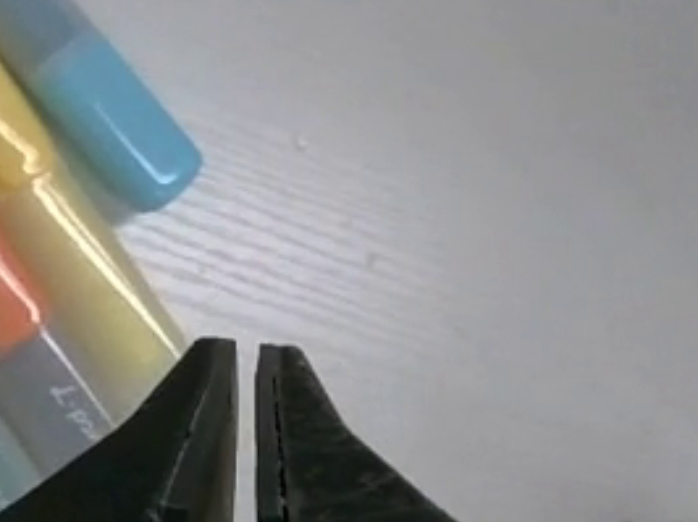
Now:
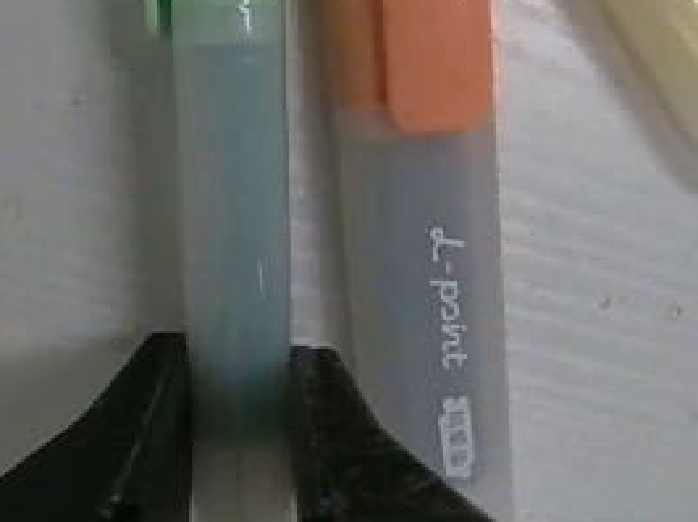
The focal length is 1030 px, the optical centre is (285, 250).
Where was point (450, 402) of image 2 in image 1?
hidden
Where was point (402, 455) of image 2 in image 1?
on the gripper
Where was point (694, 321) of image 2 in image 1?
hidden
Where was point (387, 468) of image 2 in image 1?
on the gripper
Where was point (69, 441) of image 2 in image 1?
on the gripper
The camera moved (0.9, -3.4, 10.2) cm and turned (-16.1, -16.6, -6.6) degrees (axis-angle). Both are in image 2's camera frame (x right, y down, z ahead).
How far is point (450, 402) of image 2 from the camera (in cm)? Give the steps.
Match in image 1: hidden, so can't triangulate
Depth by eye ≈ 15.1 cm
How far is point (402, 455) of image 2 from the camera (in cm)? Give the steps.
Match in image 1: it moves with the camera, so can't triangulate
Depth by eye ≈ 9.9 cm
